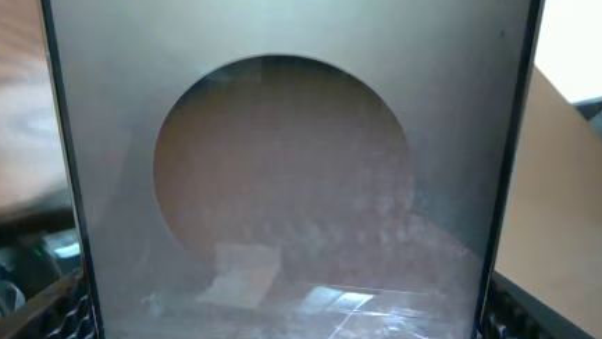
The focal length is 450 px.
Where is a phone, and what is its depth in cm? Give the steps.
Pixel: (292, 21)
Edge pixels: (61, 132), (517, 132)
Span in the image = 517 − 61 = 456 px
True span ≈ 7.7 cm
Distance = focal length × true span / span in the image = 450 × 7.7 / 456 = 7.6 cm
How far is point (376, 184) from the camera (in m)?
0.08
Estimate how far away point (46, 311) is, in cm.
7.4
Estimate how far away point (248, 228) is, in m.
0.08
